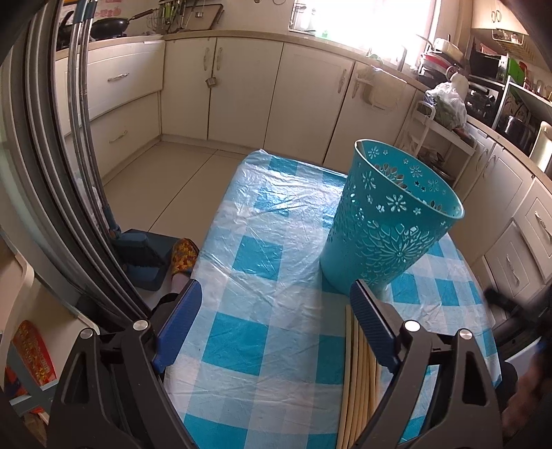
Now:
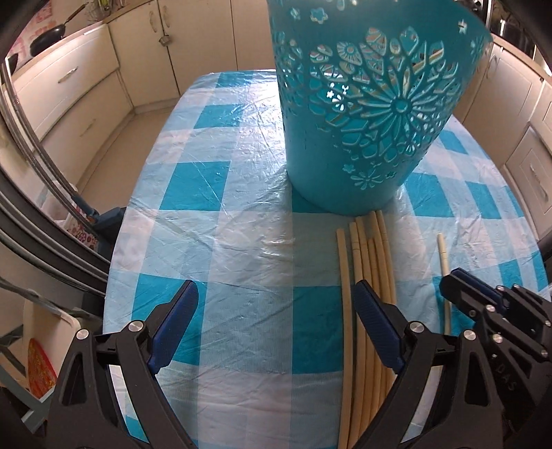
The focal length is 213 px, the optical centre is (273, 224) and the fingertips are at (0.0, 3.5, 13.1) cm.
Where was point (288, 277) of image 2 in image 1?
[316, 329]
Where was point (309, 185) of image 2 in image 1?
[336, 277]
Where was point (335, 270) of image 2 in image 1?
[343, 328]
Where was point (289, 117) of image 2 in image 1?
[340, 239]
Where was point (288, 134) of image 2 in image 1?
[332, 245]
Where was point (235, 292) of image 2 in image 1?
[286, 333]
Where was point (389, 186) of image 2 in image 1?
[382, 284]
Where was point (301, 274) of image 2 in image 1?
[324, 327]
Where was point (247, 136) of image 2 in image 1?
[294, 228]
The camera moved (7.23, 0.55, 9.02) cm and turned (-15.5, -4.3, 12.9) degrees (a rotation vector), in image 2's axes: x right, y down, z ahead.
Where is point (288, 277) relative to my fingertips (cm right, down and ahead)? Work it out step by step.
Same point in image 1: (316, 329)
Lens distortion: too large to triangulate
Depth ≈ 13.5 cm
Right of the camera = (x - centre x) * depth / focal length = (288 - 273) * 13.5 / 213 = 1.0 cm
Down from the camera = (y - centre y) * depth / focal length = (277 - 224) * 13.5 / 213 = 3.4 cm
Offset = (right, down, depth) - fingertips = (1.0, 3.4, 13.5) - (0.0, 3.5, 13.1) = (1.0, -0.1, 0.4) cm
Between the fingers? yes
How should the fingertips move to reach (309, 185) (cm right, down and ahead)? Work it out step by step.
Same point in image 1: (336, 277)
Lens distortion: too large to triangulate
Depth ≈ 15.1 cm
Right of the camera = (x - centre x) * depth / focal length = (309 - 273) * 15.1 / 213 = 2.6 cm
Down from the camera = (y - centre y) * depth / focal length = (185 - 224) * 15.1 / 213 = -2.8 cm
Offset = (right, down, depth) - fingertips = (2.6, -2.8, 15.1) - (0.0, 3.5, 13.1) = (2.6, -6.3, 2.0) cm
Between the fingers? no
